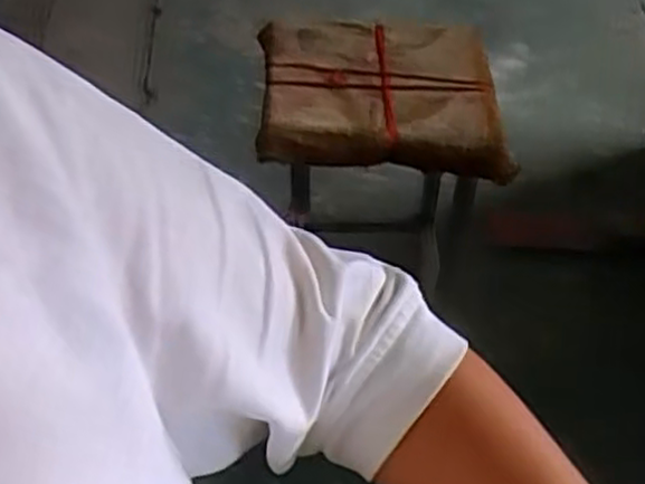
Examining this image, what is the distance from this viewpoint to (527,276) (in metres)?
1.879

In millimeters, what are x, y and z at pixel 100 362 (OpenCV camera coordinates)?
(-61, 34, 226)

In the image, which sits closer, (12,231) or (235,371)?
(12,231)

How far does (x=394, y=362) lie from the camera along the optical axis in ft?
1.074

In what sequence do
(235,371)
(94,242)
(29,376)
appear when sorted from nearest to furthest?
(29,376) < (94,242) < (235,371)

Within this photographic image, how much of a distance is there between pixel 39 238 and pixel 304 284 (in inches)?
4.58

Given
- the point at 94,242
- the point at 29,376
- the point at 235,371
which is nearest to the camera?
the point at 29,376

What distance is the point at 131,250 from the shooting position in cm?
24.6

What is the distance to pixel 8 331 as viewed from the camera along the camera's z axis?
0.199 meters

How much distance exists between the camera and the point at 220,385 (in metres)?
0.265

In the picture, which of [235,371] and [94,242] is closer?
[94,242]

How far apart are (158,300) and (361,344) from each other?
0.338ft

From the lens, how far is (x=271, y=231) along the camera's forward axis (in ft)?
1.025

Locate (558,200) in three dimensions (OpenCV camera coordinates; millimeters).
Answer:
(548, -96, 1856)

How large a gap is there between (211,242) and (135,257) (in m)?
0.037

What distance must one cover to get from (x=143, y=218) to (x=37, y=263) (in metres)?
0.046

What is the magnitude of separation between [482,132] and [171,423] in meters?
1.032

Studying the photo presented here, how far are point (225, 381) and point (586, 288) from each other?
1704mm

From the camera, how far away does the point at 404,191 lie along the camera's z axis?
1.261m

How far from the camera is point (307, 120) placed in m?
1.216

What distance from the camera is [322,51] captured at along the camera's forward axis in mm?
1338

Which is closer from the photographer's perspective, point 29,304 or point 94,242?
point 29,304

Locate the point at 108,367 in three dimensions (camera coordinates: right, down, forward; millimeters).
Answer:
(-59, 35, 229)
